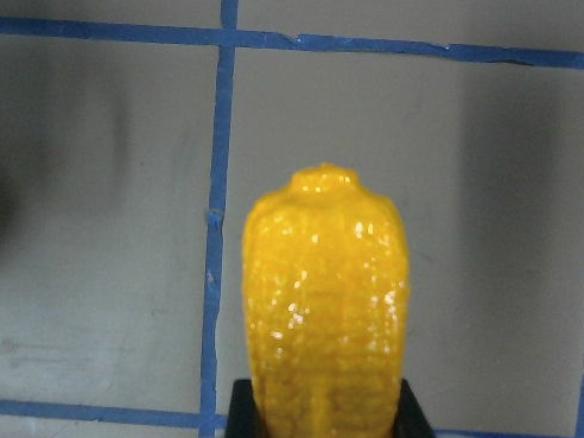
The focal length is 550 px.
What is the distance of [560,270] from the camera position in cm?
33.8

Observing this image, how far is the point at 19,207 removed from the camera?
33.4cm

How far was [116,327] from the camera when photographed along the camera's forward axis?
0.34 metres

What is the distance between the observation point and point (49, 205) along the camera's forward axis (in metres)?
0.33

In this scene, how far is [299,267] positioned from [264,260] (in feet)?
0.03

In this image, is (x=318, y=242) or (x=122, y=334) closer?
(x=318, y=242)

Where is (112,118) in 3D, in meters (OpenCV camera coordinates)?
(-0.108, -0.061, 0.328)

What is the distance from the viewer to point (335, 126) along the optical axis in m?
0.33

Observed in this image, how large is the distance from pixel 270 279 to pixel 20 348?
10.76 inches

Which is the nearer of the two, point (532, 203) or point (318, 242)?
point (318, 242)

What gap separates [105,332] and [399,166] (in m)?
0.21

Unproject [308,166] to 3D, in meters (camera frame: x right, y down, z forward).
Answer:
(0.010, -0.032, 0.331)

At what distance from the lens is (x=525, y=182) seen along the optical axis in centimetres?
33.2

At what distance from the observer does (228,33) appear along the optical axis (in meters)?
0.32

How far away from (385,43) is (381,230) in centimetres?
21.8

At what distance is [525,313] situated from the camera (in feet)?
1.12

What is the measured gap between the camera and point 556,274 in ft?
1.11

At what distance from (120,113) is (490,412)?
294 millimetres

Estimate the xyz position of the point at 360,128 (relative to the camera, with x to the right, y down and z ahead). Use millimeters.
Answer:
(41, -54, 329)

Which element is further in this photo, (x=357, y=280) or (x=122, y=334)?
(x=122, y=334)
